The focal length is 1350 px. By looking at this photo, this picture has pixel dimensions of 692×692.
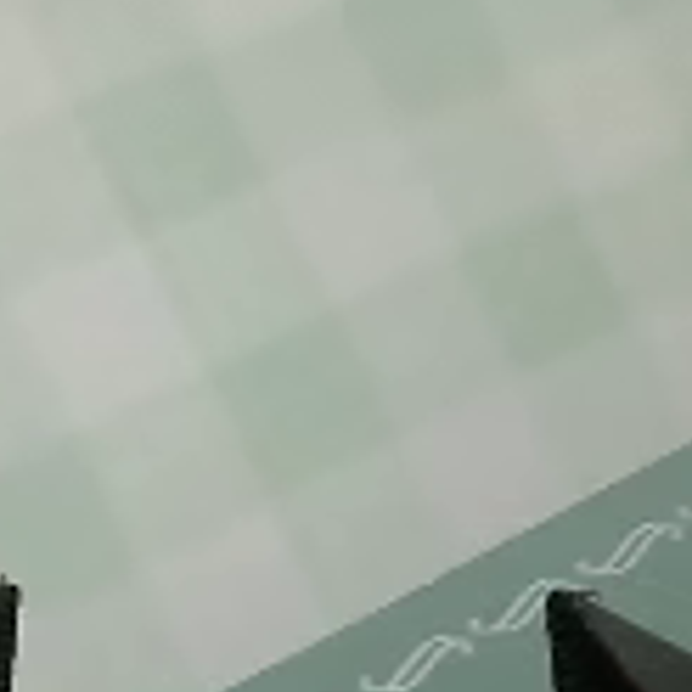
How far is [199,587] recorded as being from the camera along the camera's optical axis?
0.345 meters

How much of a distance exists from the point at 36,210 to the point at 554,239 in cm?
14.1

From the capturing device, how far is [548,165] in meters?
0.382

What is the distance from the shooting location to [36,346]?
0.341 m

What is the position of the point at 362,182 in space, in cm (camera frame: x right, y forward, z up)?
(0.4, 36.8, 4.4)

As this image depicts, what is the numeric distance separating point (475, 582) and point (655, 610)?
0.174 feet

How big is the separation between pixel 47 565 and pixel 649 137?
20.5 centimetres

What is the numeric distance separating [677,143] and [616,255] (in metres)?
0.039

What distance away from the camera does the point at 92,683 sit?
336 millimetres

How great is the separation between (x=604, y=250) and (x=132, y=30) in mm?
142

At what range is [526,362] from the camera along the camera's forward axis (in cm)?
37.4

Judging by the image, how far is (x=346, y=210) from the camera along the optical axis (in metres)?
0.366

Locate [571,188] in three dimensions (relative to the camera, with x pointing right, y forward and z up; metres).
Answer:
(0.063, 0.383, 0.044)

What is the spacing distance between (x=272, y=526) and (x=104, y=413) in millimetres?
53

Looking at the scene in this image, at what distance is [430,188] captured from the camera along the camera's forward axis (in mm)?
372

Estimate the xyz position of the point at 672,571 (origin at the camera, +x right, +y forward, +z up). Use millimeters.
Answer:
(91, 376, -63)

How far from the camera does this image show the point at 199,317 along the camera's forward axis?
0.352m

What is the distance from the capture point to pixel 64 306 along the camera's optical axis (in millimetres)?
344
